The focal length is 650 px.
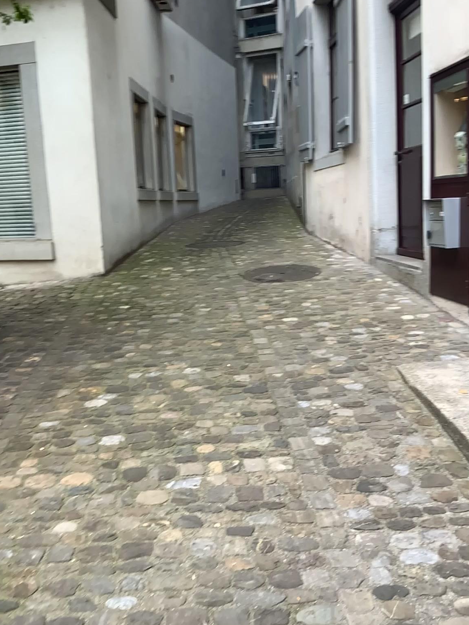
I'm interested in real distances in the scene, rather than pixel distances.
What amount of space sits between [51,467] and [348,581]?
131 centimetres

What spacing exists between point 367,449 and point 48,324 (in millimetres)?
2831

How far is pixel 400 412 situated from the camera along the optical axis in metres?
3.01

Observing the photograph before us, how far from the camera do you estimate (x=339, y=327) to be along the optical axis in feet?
14.0

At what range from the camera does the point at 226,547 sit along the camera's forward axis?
215 cm

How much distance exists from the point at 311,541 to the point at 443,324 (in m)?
2.34

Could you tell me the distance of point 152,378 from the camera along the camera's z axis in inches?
141

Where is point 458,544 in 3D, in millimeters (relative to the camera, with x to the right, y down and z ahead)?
(726, 751, 2114)

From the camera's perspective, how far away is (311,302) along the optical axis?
16.1 ft

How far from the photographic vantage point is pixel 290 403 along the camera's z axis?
3.18 metres

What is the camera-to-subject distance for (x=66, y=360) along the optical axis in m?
3.97

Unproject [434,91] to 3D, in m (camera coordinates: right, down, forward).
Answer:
(1.37, -1.51, 4.46)

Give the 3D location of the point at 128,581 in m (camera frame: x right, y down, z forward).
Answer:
(-0.32, 0.82, 2.00)

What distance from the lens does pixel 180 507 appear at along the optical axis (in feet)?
7.77

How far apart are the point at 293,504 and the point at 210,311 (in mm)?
2598

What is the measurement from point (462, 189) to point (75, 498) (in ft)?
10.9

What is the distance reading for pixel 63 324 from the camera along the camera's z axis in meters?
4.73
